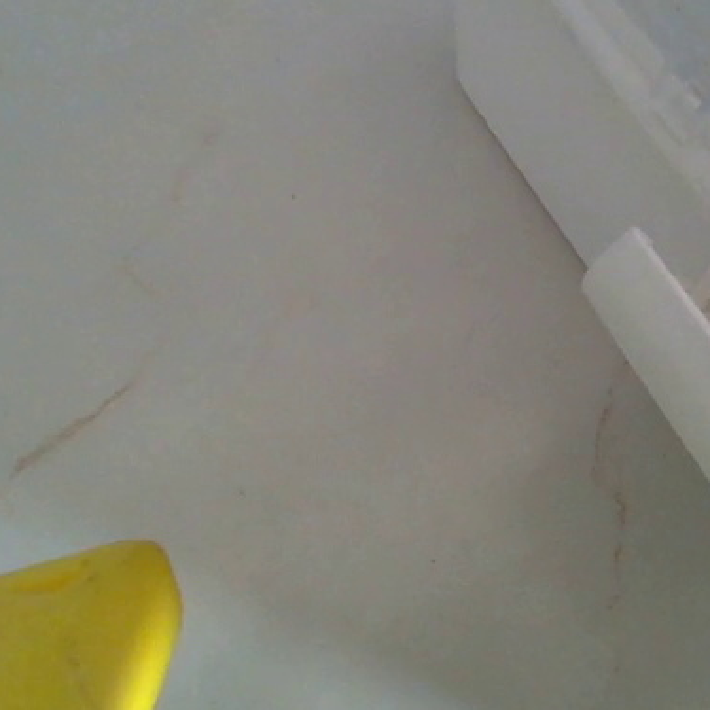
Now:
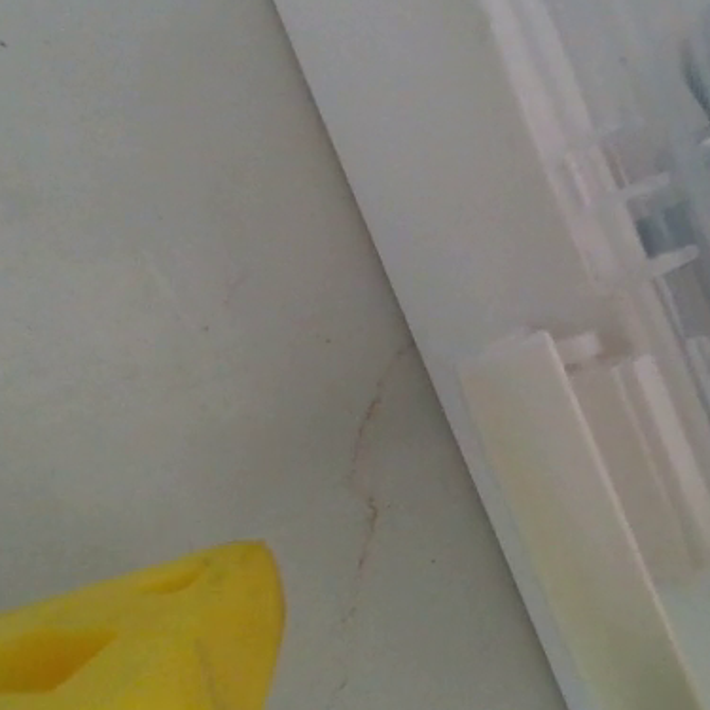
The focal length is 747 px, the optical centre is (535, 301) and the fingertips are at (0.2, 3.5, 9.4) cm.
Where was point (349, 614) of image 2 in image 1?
[613, 601]
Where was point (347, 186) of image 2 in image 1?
[553, 224]
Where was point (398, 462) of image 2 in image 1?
[636, 456]
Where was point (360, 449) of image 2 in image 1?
[601, 451]
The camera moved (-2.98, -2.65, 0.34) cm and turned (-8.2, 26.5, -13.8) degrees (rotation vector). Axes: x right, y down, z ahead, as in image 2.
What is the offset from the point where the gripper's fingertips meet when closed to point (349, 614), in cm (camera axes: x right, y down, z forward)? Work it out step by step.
Match in image 1: (613, 601)
Lens distortion: small
Without the rotation = (613, 601) rotated by (8.2, -26.5, 13.8) degrees = (196, 468)
Disparity in x = 196 - 349 = -153 px
Pixels from centre = 196 - 535 = -339 px
Depth = (focal length * move right - pixels from centre * move ahead) / disparity = (747 * (-2.98) - (-339) * 0.34) / (-153) = (-2226.06 - (-115.26)) / (-153) = -2110.8 / (-153) = 13.8 cm
Right of the camera = (x - centre x) * depth / focal length = (349 - 535) * 13.8 / 747 = -3.4 cm
Down from the camera = (y - centre y) * depth / focal length = (614 - 301) * 13.8 / 747 = 5.8 cm
From the fingertips = (right, down, depth) - fingertips = (-3.4, 5.8, 13.8) - (0.2, 3.5, 9.4) = (-3.6, 2.3, 4.4) cm
Between the fingers? no
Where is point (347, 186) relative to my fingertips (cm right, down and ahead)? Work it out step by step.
Match in image 1: (553, 224)
Lens distortion: small
Without the rotation = (553, 224) rotated by (8.2, -26.5, 13.8) degrees = (219, 61)
Disparity in x = 219 - 347 = -128 px
Pixels from centre = 219 - 535 = -316 px
Depth = (focal length * move right - pixels from centre * move ahead) / disparity = (747 * (-2.98) - (-316) * 0.34) / (-128) = (-2226.06 - (-107.44)) / (-128) = -2118.62 / (-128) = 16.6 cm
Right of the camera = (x - centre x) * depth / focal length = (347 - 535) * 16.6 / 747 = -4.2 cm
Down from the camera = (y - centre y) * depth / focal length = (186 - 301) * 16.6 / 747 = -2.6 cm
From the fingertips = (right, down, depth) - fingertips = (-4.2, -2.6, 16.6) - (0.2, 3.5, 9.4) = (-4.4, -6.1, 7.2) cm
Between the fingers? no
